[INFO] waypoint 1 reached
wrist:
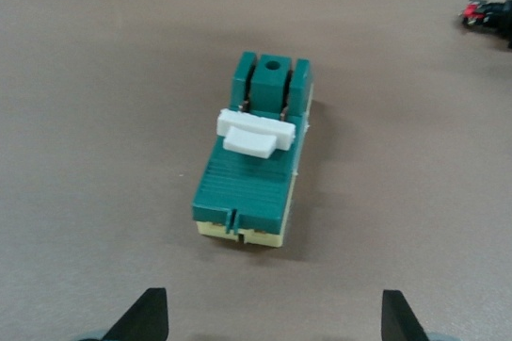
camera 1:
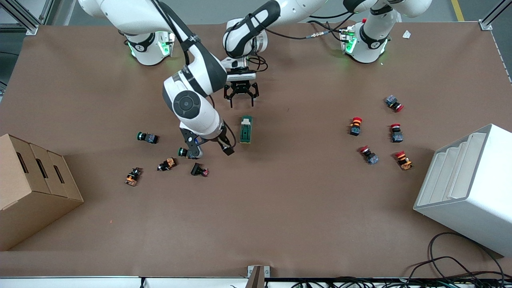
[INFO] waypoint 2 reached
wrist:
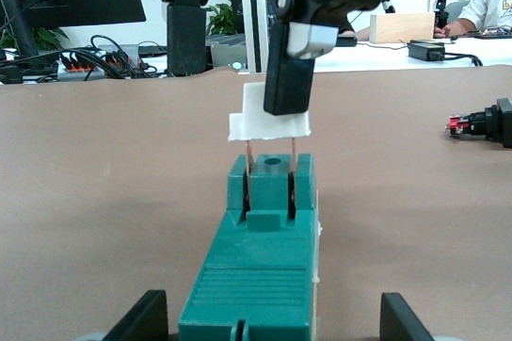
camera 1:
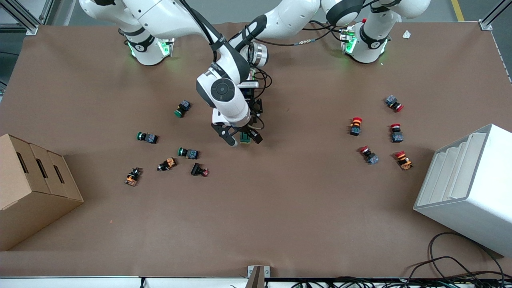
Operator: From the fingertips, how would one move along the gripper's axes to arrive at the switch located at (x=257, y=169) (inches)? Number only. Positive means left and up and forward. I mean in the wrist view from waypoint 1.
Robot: [0.4, 2.4, 0.9]
